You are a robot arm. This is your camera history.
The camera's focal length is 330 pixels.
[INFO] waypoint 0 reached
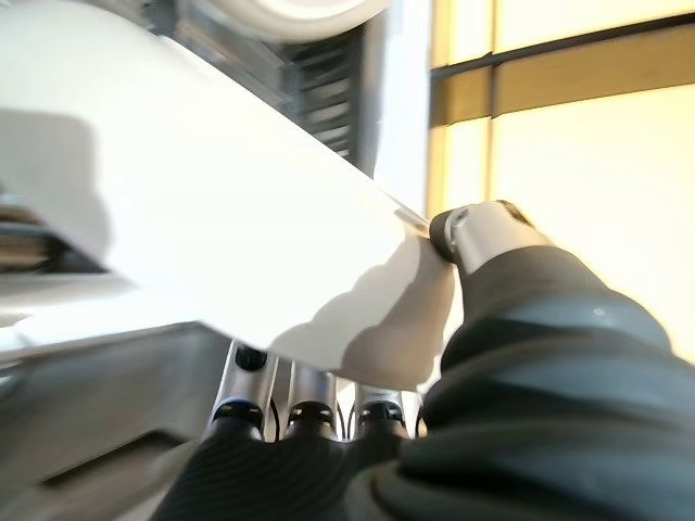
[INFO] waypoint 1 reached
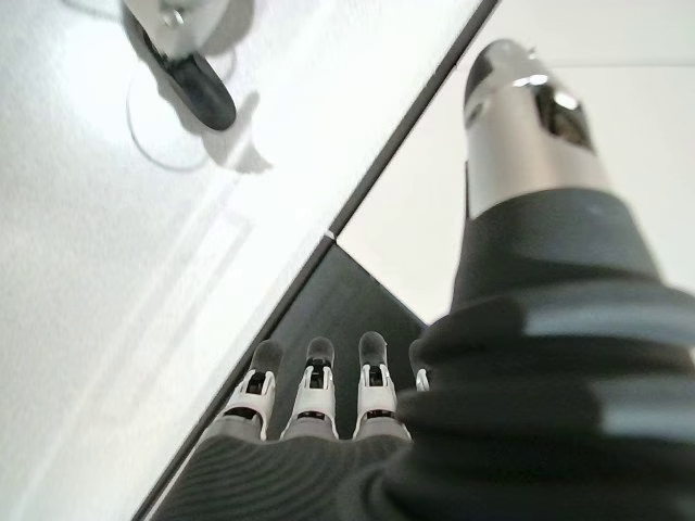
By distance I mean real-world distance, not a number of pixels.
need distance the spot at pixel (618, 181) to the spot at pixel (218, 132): 58.0 cm
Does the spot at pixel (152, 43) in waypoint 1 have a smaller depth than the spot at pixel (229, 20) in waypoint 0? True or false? false
